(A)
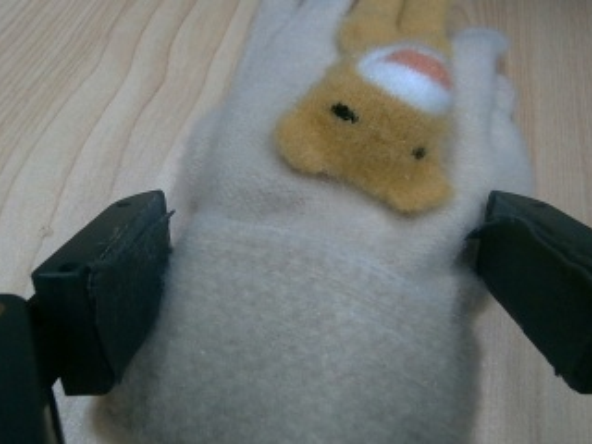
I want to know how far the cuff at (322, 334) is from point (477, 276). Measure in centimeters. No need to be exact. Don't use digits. Five centimetres
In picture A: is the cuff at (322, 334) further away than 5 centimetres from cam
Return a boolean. True
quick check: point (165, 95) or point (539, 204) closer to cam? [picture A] Point (539, 204)
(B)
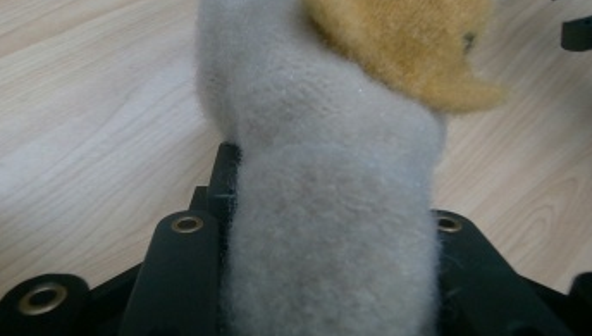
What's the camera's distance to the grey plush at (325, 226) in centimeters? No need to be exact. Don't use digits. Seven centimetres
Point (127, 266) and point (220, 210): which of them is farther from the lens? Point (127, 266)
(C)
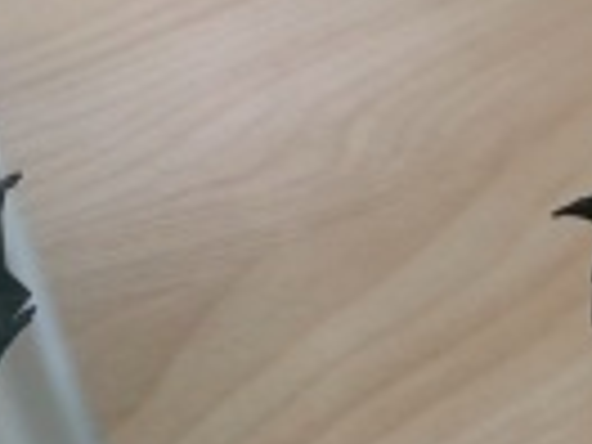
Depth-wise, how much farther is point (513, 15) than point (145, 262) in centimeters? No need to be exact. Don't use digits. Five centimetres
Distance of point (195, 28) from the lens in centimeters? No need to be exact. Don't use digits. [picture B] Twenty-five centimetres
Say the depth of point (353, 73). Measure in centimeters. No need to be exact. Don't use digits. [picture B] Eight centimetres
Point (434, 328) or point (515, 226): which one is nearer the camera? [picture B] Point (434, 328)
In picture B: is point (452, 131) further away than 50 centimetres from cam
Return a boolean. False
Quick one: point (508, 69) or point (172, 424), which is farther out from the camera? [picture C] Point (508, 69)
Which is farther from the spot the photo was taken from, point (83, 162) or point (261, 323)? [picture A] Point (83, 162)
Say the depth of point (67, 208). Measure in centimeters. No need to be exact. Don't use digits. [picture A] Thirteen centimetres
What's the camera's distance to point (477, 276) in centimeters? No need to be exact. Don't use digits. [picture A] Ten centimetres
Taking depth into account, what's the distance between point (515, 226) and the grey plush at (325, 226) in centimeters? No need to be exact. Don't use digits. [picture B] Twenty-six centimetres
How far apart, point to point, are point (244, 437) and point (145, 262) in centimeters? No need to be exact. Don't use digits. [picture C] Five centimetres
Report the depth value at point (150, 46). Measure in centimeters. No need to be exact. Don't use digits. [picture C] Twenty-six centimetres
